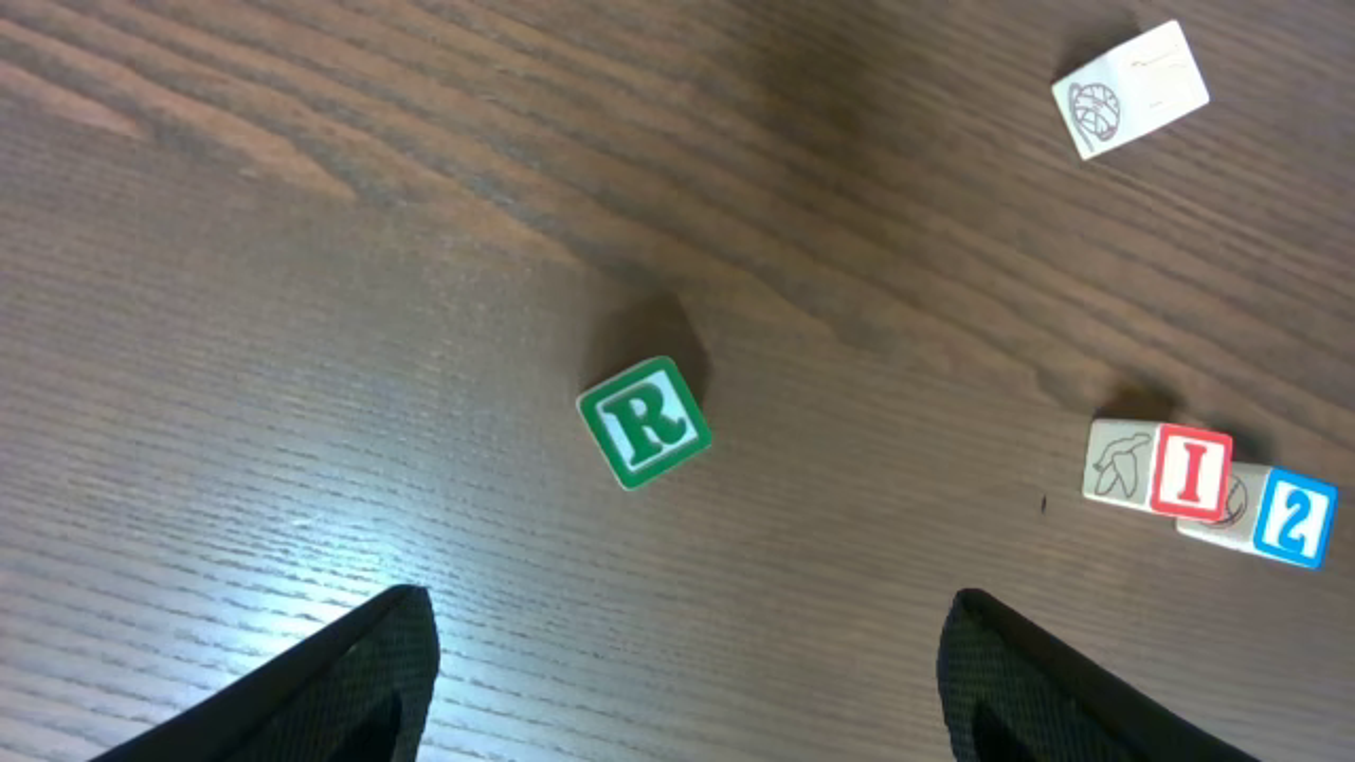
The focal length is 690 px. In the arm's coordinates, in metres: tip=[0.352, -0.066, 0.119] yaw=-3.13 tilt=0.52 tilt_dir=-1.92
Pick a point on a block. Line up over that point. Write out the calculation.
Block: at (642, 413)
Spot straight below the gripper: (600, 498)
Offset right in the image ~ 0.009 m
Offset up in the image ~ 0.028 m
Image right, in the arm's axes = (cos(yaw), sin(yaw)) = (cos(-3.13), sin(-3.13)) = (-1.000, -0.012)
Image up, in the arm's axes = (-sin(yaw), cos(yaw)) = (0.012, -1.000)
Move = offset right * image right + offset up * image up = 0.009 * (-1.000, -0.012) + 0.028 * (0.012, -1.000) = (-0.009, -0.028) m
New position = tip + move = (0.352, -0.066) + (-0.009, -0.028) = (0.343, -0.094) m
Length of the move = sqrt((-0.009)**2 + (-0.028)**2) = 0.029 m
Lined up to begin with (within 0.02 m)? 0.029 >= 0.02, so no
